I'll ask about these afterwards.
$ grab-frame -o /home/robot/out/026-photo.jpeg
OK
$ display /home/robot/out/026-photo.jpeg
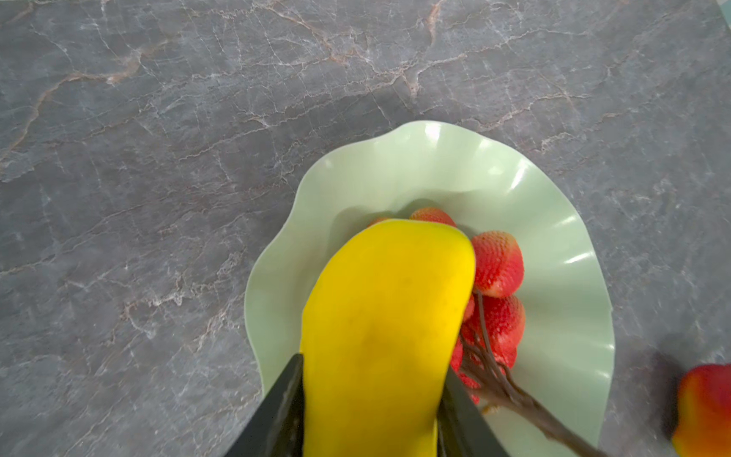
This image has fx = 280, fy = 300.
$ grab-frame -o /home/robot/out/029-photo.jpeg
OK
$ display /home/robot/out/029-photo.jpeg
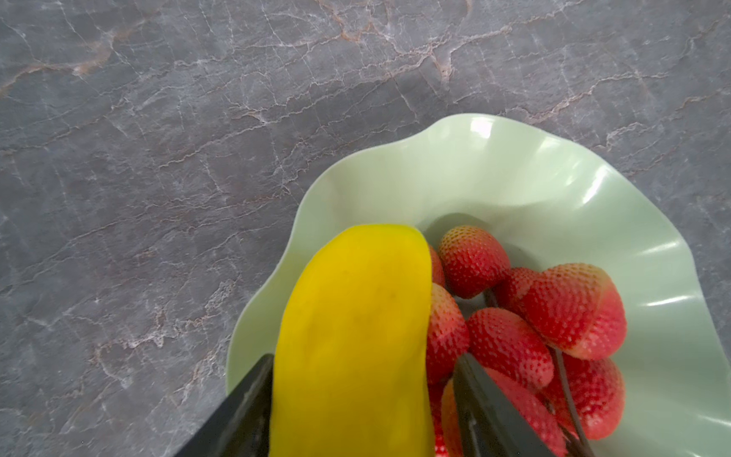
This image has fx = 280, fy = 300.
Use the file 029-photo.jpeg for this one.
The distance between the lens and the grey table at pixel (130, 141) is 0.17 m.
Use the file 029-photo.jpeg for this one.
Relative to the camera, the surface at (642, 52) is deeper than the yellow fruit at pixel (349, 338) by 0.15 m.
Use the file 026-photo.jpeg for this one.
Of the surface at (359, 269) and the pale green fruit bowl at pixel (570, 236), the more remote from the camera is the pale green fruit bowl at pixel (570, 236).
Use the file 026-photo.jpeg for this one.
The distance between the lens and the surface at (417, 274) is 0.08 m.
